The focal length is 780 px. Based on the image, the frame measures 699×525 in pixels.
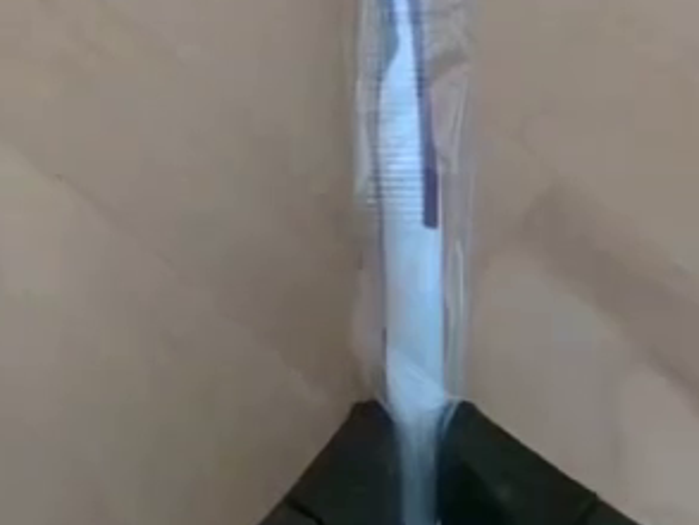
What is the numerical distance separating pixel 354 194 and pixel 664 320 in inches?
1.86

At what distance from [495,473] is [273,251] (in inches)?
1.64

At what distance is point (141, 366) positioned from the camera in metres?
0.100

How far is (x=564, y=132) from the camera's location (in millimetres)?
109

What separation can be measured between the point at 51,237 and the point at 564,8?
0.077 m

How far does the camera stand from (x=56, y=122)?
10.1cm

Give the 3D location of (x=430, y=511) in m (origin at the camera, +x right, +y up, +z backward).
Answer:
(0.010, -0.032, -0.096)

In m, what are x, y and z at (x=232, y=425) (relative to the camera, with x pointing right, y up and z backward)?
(-0.016, -0.022, -0.101)

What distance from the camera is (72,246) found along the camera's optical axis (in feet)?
0.328

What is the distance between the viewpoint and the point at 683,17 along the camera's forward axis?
11.3 cm

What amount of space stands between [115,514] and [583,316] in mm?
69

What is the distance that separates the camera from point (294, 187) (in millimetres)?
104

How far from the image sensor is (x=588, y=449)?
0.107 meters

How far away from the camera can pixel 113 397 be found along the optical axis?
0.325 ft

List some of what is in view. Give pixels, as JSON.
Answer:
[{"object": "clear sleeve", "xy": [406, 153]}]
